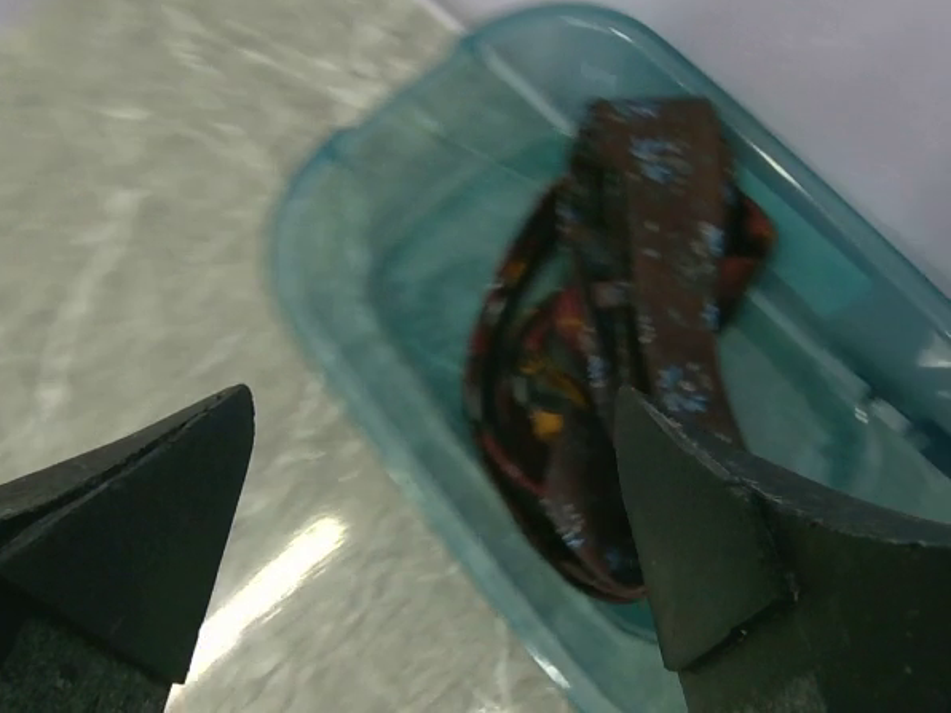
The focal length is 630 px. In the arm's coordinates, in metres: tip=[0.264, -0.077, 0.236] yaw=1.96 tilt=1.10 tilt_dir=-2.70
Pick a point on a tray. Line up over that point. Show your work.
Tray: at (388, 233)
Where the gripper would land: (485, 440)
Offset right in the picture ~ -0.066 m
Offset up in the picture ~ 0.135 m
Picture right, in the arm's axes = (cos(yaw), sin(yaw)) = (cos(1.96), sin(1.96)) = (-0.379, 0.925)
Picture up, in the arm's axes = (-sin(yaw), cos(yaw)) = (-0.925, -0.379)
Move = offset right * picture right + offset up * picture up = -0.066 * (-0.379, 0.925) + 0.135 * (-0.925, -0.379) = (-0.100, -0.112) m
Target = tip + move = (0.264, -0.077) + (-0.100, -0.112) = (0.164, -0.189) m
Distance to move = sqrt((-0.100)**2 + (-0.112)**2) = 0.150 m
Already lined up (within 0.02 m)? 0.150 >= 0.02, so no
